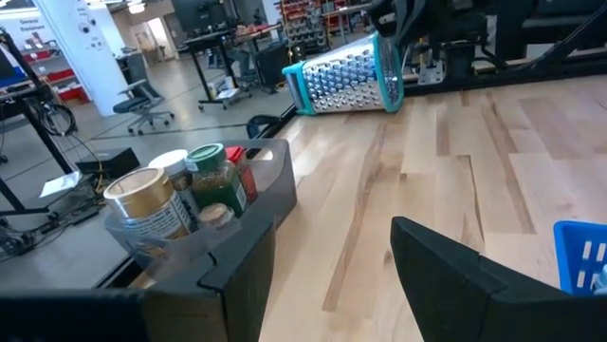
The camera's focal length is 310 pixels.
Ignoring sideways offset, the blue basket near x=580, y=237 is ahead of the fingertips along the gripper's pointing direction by 8.4 centimeters.
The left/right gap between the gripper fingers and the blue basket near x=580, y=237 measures 17.6 centimeters right.
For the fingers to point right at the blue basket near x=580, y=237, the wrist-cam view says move down.
